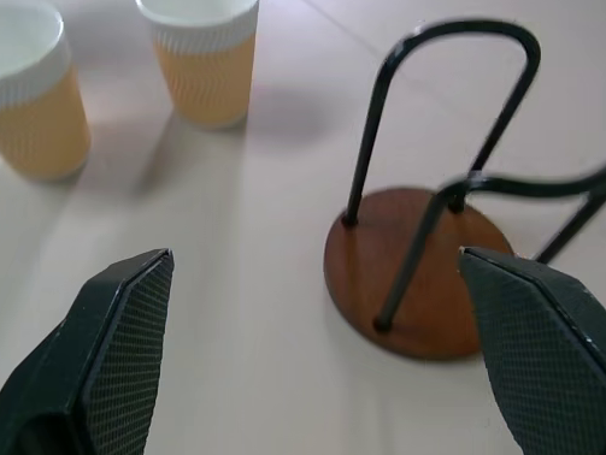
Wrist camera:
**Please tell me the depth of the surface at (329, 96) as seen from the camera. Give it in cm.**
35.0cm.

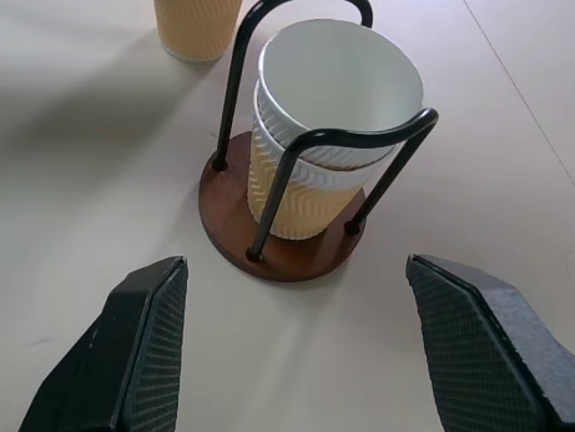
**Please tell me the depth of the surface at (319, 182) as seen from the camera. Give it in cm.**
22.5cm.

